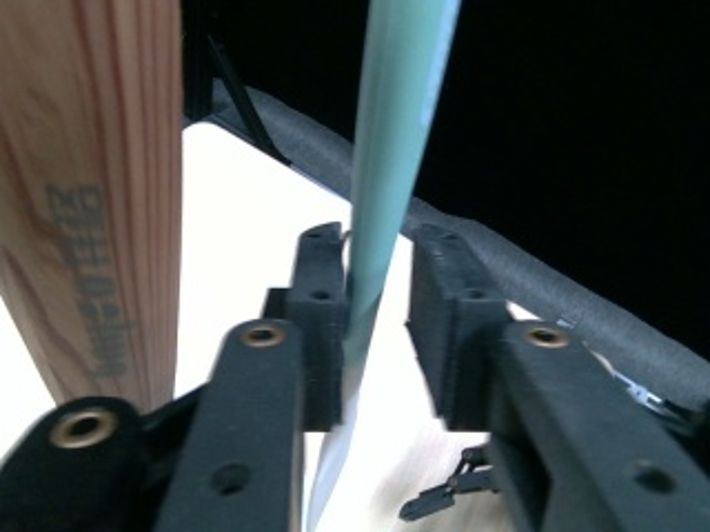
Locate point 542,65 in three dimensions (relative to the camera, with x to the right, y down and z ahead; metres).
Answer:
(0.431, -0.462, 1.111)

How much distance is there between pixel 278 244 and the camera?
53.9 cm

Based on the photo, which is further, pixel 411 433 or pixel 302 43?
pixel 302 43

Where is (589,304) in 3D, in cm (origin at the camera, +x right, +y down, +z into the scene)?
(77.3, 12.8, 160.2)

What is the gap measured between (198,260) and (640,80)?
103.3 centimetres

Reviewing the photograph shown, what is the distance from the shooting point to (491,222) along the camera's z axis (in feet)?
4.852

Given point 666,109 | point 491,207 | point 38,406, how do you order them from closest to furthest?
point 38,406 < point 666,109 < point 491,207

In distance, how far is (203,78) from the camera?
1.417 meters

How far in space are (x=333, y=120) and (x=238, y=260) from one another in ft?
3.712

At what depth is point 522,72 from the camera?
3.745ft

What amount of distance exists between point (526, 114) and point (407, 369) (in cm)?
94.7

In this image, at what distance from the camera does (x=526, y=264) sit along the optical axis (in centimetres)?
163.1

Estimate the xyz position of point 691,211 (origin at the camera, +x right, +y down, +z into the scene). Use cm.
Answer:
(84.0, -13.6, 121.0)

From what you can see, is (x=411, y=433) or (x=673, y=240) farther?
(x=673, y=240)

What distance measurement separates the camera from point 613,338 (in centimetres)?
153.2

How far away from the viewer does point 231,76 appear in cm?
137.5

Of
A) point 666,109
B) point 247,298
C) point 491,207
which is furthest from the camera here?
point 491,207

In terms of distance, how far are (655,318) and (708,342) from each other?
0.160 m

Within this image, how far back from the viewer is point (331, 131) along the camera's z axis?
1603mm

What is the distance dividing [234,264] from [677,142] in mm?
1094

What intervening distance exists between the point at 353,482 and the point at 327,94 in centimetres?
130.4

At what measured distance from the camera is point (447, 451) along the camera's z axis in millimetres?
441

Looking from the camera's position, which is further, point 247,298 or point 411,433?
point 247,298
